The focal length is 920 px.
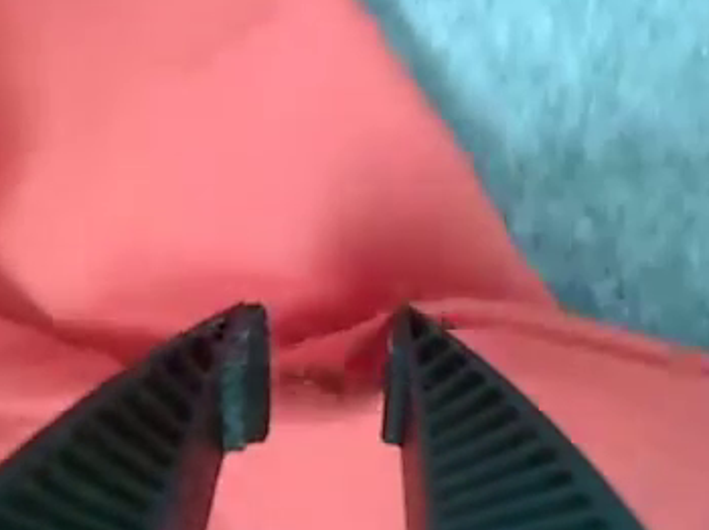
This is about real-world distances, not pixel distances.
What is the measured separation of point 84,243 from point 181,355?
0.041 meters

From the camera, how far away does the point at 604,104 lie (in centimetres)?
15.0

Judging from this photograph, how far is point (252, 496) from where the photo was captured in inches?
7.20

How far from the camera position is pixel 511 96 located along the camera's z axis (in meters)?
0.149

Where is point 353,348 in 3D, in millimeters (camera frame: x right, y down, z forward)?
(0, 14, 153)

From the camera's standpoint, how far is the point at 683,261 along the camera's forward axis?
6.53 inches

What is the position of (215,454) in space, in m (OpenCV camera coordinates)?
(-0.018, 0.024, 0.120)

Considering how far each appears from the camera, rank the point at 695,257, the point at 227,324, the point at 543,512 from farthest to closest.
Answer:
the point at 695,257 → the point at 227,324 → the point at 543,512

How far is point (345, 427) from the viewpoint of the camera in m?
0.167

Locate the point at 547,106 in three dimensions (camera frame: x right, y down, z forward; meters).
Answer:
(0.032, -0.026, 0.150)

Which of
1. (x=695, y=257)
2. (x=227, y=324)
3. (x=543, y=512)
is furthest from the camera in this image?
(x=695, y=257)

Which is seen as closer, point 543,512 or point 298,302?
point 543,512

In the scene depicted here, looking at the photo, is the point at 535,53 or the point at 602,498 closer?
the point at 602,498

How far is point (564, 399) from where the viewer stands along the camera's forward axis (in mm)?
155

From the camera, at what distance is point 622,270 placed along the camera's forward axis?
16.6 cm

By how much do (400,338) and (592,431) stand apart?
45 millimetres

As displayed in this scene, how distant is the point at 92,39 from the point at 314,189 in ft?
0.139

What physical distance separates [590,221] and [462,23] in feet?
0.139

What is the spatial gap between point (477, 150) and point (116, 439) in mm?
80

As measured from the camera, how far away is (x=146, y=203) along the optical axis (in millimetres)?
149

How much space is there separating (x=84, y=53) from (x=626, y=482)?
114 millimetres

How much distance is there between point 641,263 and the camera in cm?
16.6
